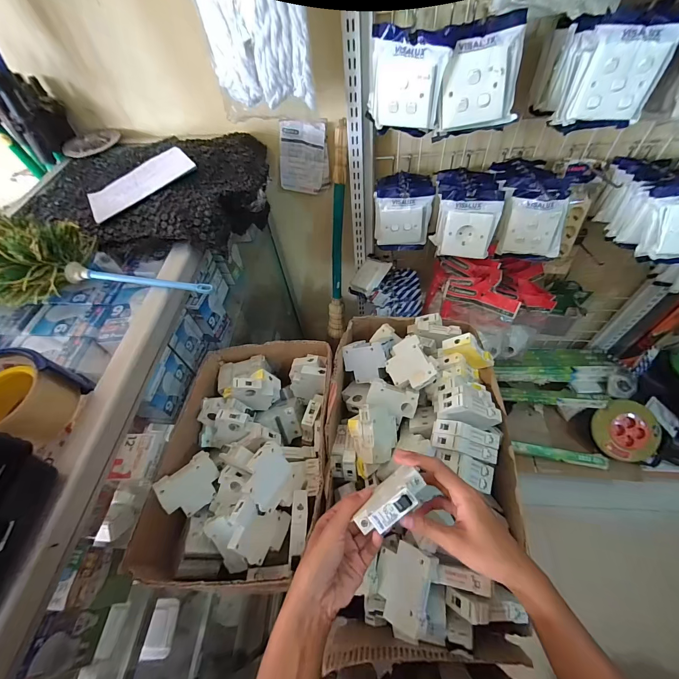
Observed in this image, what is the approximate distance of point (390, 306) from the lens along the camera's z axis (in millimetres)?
863

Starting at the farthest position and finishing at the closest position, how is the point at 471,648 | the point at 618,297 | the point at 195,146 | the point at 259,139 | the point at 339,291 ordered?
1. the point at 618,297
2. the point at 339,291
3. the point at 259,139
4. the point at 195,146
5. the point at 471,648

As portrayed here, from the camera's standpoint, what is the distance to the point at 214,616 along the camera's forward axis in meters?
0.766

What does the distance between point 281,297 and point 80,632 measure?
0.846 metres

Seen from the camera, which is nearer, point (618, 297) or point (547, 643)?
point (547, 643)

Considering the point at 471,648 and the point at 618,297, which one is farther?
the point at 618,297

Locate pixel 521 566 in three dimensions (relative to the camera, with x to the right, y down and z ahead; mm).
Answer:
(160, 200, 285)

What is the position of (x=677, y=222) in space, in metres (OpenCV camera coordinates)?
(0.620, -0.215, 0.588)

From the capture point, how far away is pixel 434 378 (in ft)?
1.575

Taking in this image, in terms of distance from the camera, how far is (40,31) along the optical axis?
0.650m

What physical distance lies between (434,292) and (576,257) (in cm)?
44.1

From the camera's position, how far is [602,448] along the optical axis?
116.7 cm

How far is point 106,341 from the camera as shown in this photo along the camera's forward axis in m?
0.509

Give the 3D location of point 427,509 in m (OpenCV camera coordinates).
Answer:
(0.098, 0.190, 0.363)

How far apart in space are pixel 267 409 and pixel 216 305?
26.4 cm

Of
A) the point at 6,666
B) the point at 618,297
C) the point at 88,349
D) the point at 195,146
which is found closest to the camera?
the point at 6,666

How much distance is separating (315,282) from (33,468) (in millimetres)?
966

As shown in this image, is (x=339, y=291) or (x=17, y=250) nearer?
(x=17, y=250)

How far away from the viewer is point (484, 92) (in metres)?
0.471

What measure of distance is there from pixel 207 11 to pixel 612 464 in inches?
66.07

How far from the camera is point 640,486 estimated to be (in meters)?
1.268

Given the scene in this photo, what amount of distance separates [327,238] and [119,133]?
1.844 ft

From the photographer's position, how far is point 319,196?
0.870 meters
